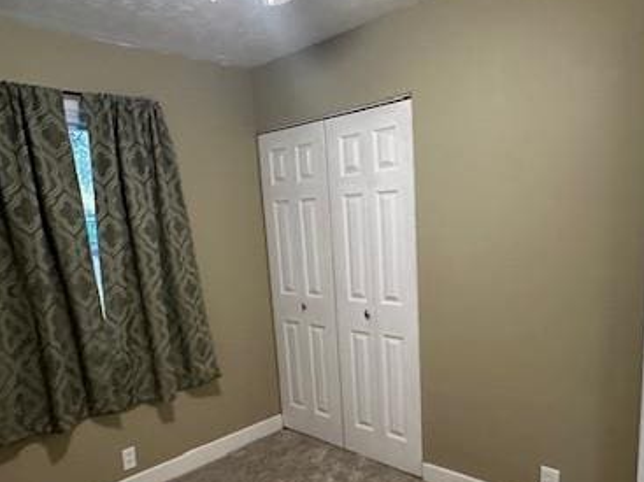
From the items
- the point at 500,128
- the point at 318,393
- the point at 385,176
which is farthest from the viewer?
the point at 318,393

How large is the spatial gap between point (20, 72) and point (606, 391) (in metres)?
2.87

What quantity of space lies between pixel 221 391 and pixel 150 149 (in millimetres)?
1459

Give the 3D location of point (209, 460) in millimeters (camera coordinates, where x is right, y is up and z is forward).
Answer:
(-687, -1358, 2896)

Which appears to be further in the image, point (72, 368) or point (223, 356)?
point (223, 356)

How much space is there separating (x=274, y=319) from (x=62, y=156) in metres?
1.55

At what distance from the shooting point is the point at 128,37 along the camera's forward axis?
8.71 ft

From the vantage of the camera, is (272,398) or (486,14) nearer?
(486,14)

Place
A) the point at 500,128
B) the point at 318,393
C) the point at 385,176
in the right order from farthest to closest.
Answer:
the point at 318,393, the point at 385,176, the point at 500,128

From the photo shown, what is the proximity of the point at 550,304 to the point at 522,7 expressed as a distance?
120 cm

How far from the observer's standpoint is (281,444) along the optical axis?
306 cm

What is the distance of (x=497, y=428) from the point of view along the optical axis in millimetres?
2194

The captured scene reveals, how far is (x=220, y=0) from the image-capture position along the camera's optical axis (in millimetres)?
2274

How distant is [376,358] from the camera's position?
8.91 ft

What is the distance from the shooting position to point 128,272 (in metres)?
2.62

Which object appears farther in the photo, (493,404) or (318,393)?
(318,393)

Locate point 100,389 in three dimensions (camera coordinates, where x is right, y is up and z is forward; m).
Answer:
(-1.10, -0.76, 2.43)

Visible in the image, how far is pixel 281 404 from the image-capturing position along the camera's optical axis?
10.8ft

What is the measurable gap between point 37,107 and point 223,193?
3.39 feet

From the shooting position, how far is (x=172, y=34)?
2635 mm

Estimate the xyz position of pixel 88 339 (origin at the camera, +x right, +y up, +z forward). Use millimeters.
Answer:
(-1116, -489, 2388)

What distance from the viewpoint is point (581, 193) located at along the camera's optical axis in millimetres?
1915

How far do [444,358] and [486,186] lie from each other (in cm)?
86
